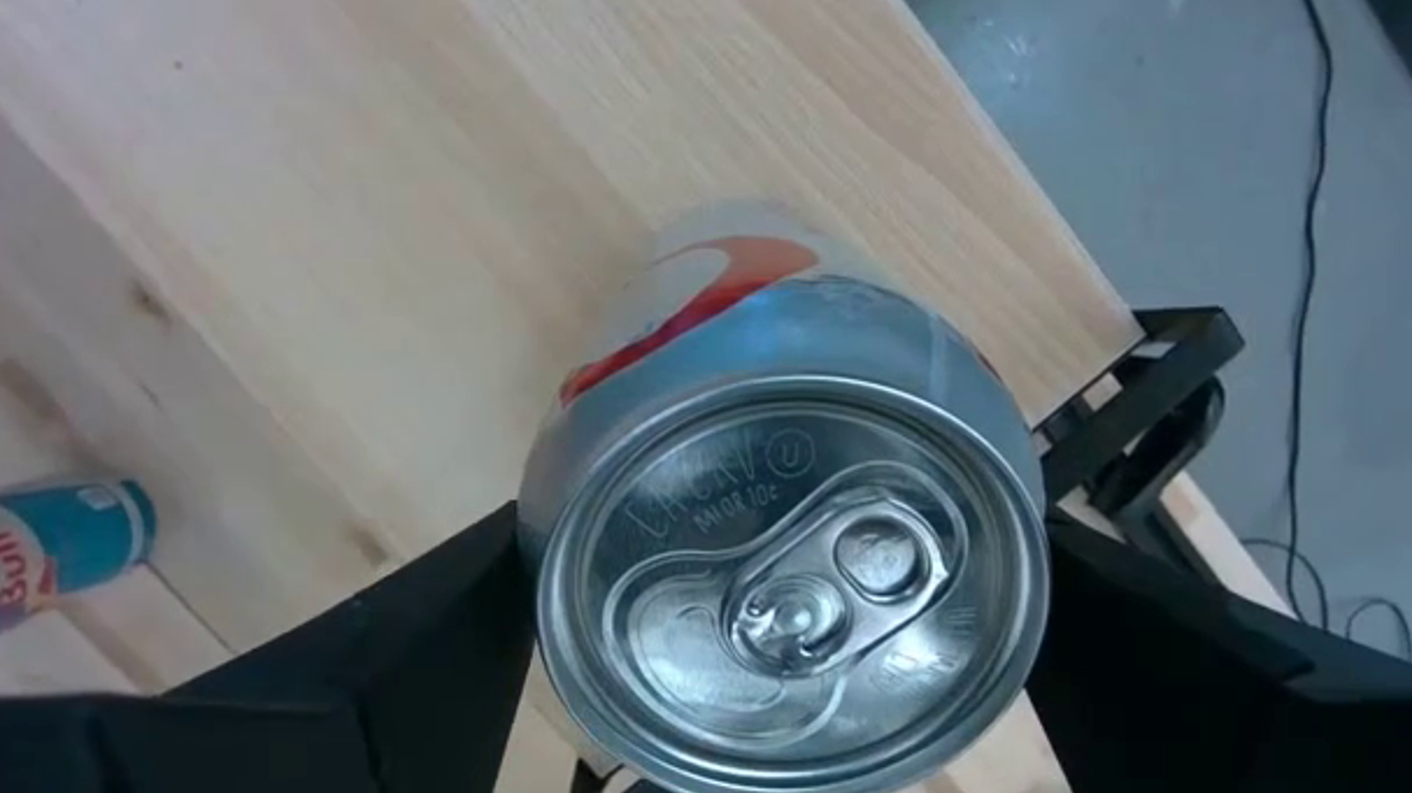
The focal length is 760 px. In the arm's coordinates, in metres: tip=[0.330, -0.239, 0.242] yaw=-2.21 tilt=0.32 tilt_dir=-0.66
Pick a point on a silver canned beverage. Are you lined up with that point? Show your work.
Silver canned beverage: pixel (787, 589)
Going straight down, the gripper lands at: (784, 541)
Gap right in the picture ≈ -0.003 m
Gap up in the picture ≈ 0.000 m
Picture right, in the arm's axes = (cos(yaw), sin(yaw)) = (cos(-2.21), sin(-2.21)) = (-0.597, -0.803)
Picture up, in the arm's axes = (-sin(yaw), cos(yaw)) = (0.803, -0.597)
Move = gap right * picture right + gap up * picture up = -0.003 * (-0.597, -0.803) + 0.000 * (0.803, -0.597) = (0.002, 0.002) m
Goal = tip + move = (0.330, -0.239) + (0.002, 0.002) = (0.332, -0.237) m
Length of the move = sqrt(0.002^2 + 0.002^2) = 0.003 m
Lined up (within 0.02 m)? 0.003 < 0.02, so yes
